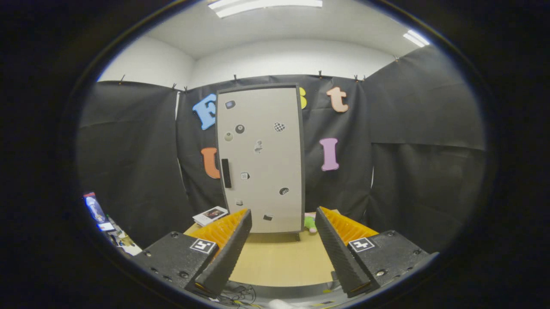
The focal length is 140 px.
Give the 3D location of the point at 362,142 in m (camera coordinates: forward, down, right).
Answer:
(1.006, -0.169, 0.686)

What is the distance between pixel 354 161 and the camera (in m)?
1.031

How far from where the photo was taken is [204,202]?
1.102m

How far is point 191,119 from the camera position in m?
1.034

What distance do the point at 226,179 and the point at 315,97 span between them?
0.944 metres

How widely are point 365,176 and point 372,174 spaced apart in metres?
0.081

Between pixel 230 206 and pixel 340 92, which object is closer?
pixel 230 206

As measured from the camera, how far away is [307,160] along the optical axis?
1.047 m

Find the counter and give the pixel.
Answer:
[279,259]

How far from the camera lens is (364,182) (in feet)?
3.414

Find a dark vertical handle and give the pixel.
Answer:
(226, 173)

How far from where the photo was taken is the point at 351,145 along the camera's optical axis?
3.345 feet

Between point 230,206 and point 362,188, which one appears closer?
point 230,206

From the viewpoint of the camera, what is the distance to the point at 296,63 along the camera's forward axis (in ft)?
3.387

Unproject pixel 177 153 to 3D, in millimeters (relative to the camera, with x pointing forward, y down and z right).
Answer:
(1044, -66, -923)

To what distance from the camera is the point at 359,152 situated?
40.16 inches

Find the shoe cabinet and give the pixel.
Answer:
[260,159]

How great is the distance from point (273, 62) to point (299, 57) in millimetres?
261

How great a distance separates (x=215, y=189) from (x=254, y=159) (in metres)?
0.797
